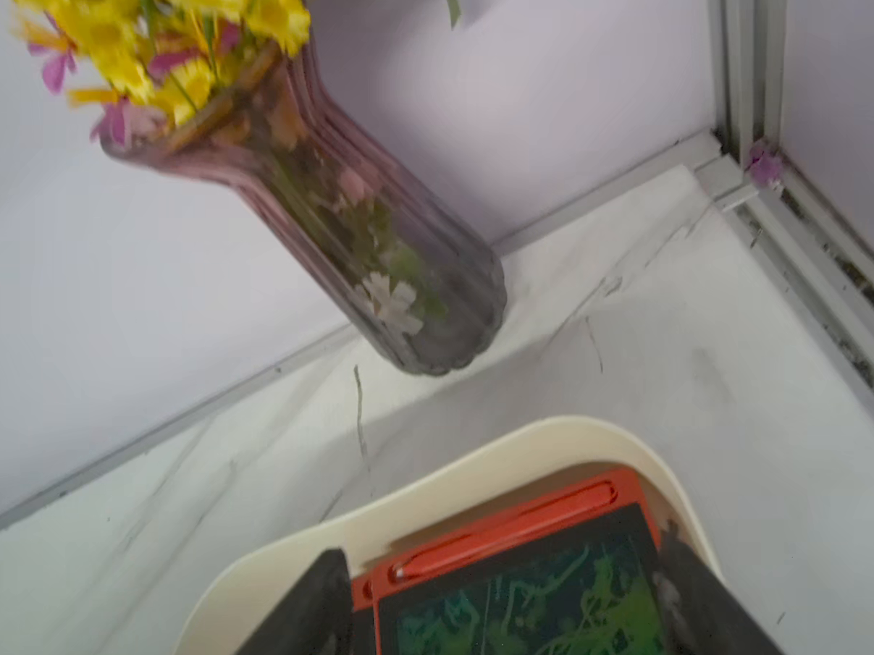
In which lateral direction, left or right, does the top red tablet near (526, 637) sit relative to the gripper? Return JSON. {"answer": "right"}
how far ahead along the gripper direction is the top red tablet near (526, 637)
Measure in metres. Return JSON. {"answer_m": 0.07}
